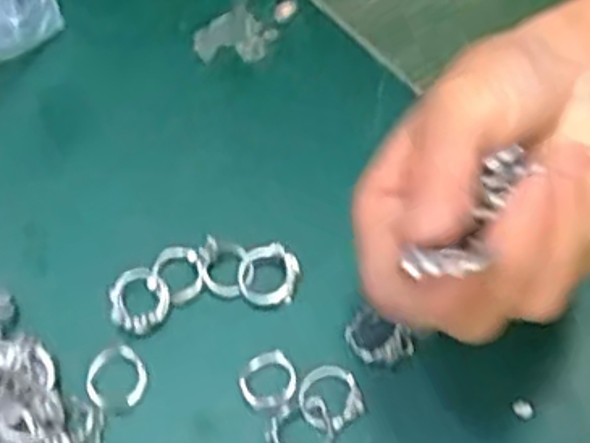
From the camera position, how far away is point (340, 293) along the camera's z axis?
0.336 m

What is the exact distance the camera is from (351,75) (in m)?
0.382

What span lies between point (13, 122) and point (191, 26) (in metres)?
0.083

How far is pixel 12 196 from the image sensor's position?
38.8 cm

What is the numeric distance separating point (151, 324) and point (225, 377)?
0.034 metres

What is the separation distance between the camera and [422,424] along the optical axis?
1.000 feet

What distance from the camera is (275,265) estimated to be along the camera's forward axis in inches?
13.44

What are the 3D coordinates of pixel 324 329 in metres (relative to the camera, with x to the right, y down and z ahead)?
(0.011, 0.039, 0.331)

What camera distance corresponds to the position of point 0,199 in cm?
38.8

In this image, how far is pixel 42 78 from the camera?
1.342 feet

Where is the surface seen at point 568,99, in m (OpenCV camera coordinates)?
(0.081, -0.036, 0.269)

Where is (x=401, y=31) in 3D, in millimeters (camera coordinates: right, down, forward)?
(148, -254, 1257)

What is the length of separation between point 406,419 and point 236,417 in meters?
0.061

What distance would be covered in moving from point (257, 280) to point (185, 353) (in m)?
0.037

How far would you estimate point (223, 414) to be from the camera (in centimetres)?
32.6

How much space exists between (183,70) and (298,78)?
1.94 inches

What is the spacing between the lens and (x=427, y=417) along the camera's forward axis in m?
0.306
